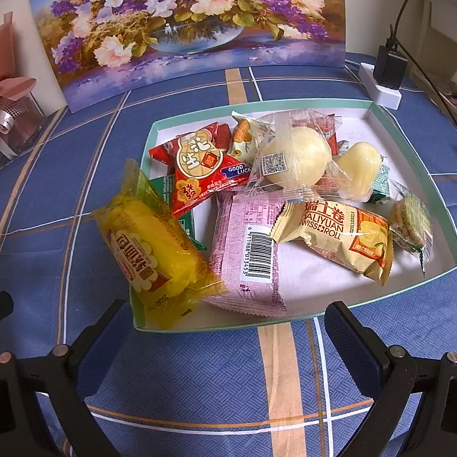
### The barcode at column 257, row 263 length?
4 centimetres.

### How far back from the lens is the barcode at column 257, row 263?
15 centimetres.

